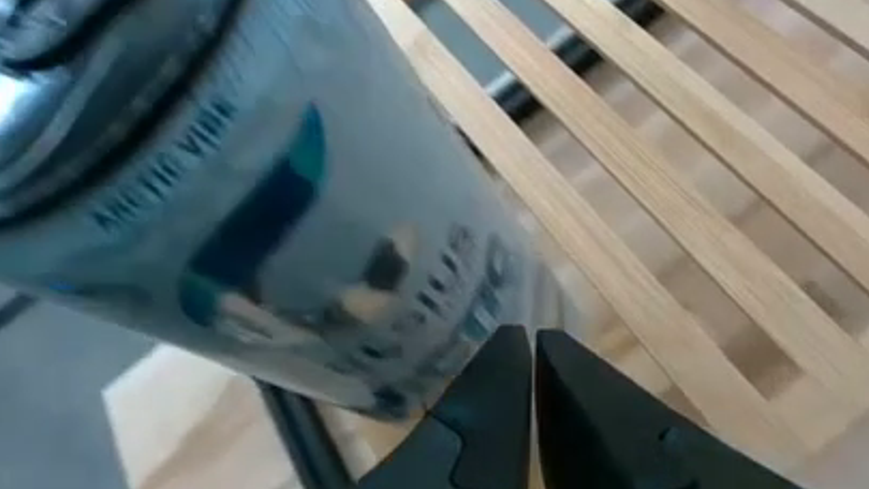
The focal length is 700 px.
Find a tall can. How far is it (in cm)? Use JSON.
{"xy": [149, 125], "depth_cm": 6.5}
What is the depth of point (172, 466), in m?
0.428
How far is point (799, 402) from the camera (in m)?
0.175
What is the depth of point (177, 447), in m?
0.431
